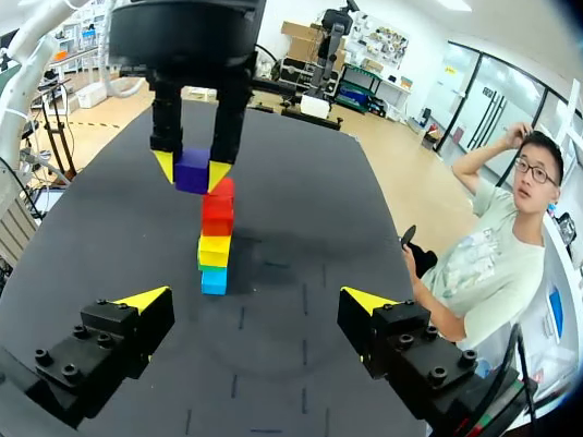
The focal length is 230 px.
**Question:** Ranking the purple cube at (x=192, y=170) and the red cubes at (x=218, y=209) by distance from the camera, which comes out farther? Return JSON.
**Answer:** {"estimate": "red cubes"}

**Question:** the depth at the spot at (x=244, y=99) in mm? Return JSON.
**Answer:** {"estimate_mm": 143}

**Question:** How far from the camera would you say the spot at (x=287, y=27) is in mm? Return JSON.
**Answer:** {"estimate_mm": 2453}

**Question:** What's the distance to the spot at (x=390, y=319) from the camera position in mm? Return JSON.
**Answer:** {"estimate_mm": 66}

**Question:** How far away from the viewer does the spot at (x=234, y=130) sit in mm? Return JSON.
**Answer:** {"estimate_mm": 160}

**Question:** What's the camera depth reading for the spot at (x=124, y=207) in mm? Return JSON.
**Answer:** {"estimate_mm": 308}

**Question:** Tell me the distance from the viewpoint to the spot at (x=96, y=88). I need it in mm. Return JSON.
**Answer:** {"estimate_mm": 1637}

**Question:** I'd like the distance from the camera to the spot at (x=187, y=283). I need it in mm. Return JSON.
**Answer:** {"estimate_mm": 269}

